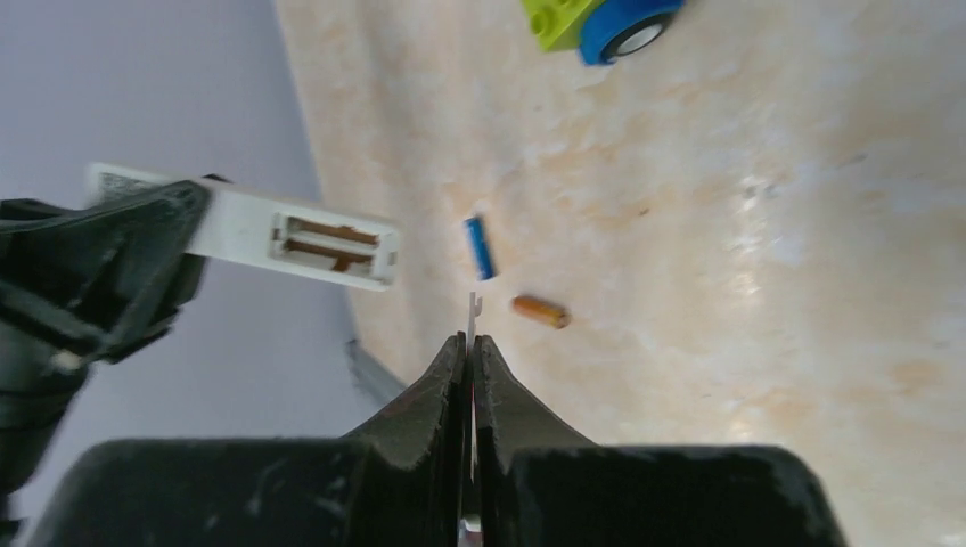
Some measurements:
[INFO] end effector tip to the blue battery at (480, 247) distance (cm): 19
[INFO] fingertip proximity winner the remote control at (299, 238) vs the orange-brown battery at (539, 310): remote control
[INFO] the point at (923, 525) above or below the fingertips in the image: below
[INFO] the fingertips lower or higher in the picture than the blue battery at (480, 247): lower
